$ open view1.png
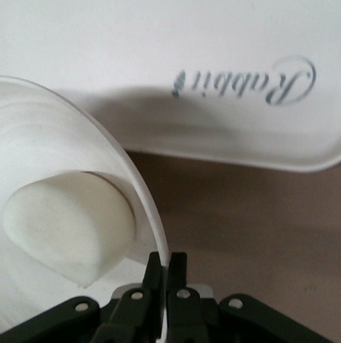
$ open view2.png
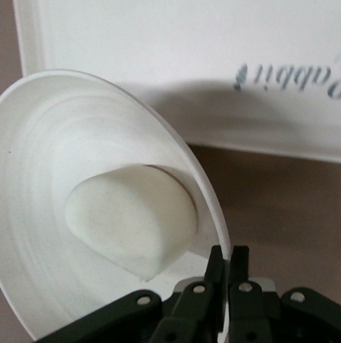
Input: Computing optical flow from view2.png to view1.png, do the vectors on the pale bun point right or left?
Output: left
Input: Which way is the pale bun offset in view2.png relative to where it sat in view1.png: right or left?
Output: right
